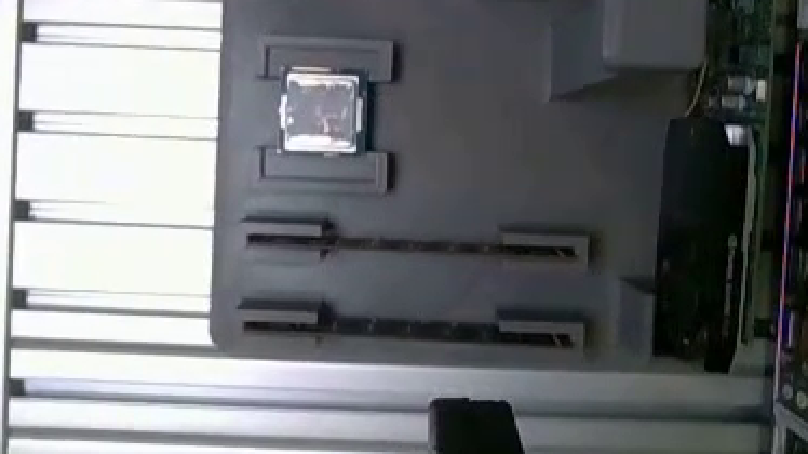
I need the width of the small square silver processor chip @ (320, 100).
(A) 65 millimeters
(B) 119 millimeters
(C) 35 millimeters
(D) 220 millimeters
C
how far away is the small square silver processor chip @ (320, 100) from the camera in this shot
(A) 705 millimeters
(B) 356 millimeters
B
